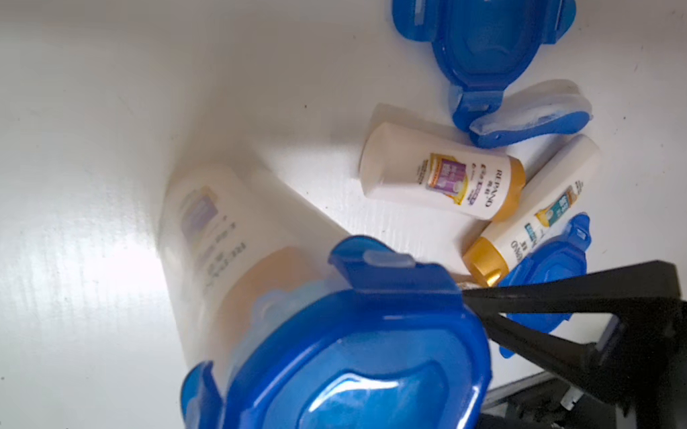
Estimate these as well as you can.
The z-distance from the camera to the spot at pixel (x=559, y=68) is 31.2 centimeters.
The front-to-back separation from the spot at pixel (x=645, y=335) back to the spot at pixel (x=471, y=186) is 8.7 centimeters.
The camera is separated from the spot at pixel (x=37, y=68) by 17.1 centimeters.
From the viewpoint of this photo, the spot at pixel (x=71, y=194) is 19.1 centimeters away.
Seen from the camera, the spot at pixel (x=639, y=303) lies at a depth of 18.3 centimeters.
